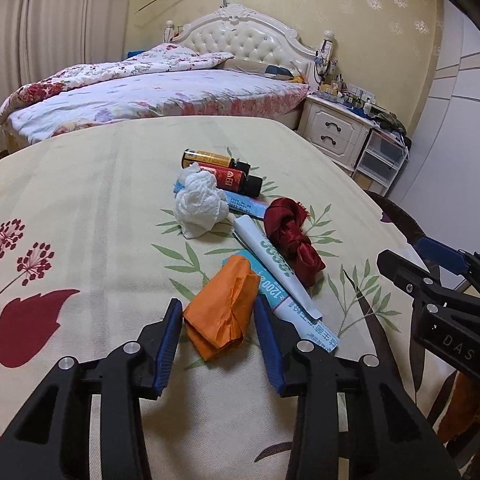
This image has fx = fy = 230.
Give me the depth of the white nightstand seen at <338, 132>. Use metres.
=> approximately 1.314 m
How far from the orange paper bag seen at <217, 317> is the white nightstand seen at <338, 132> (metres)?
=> approximately 1.727 m
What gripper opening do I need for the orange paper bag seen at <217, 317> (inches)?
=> approximately 1.2 in
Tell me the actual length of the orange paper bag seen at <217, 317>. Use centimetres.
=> approximately 5.1 cm
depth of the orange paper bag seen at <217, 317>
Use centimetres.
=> approximately 10.7 cm
